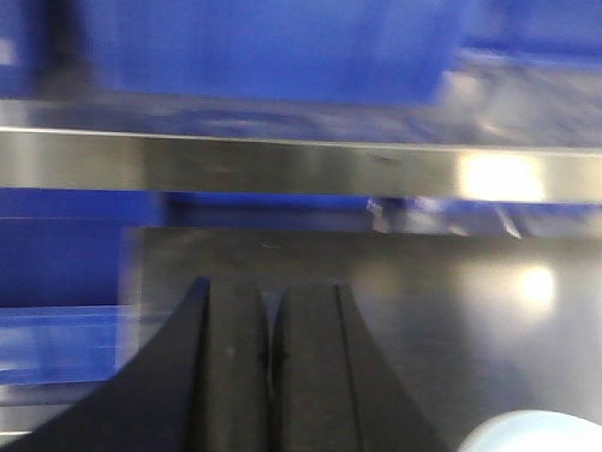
Say which is nearer to the lens: the spot at 552,310 or the spot at 508,451.
The spot at 508,451

how far apart the spot at 161,259 and the shelf located at 245,156
~11.5 cm

In the actual world, the spot at 419,1 is how far from the spot at 552,310?
~29.1 cm

How far is the spot at 28,18 located from the spot at 544,0?
~45.9 cm

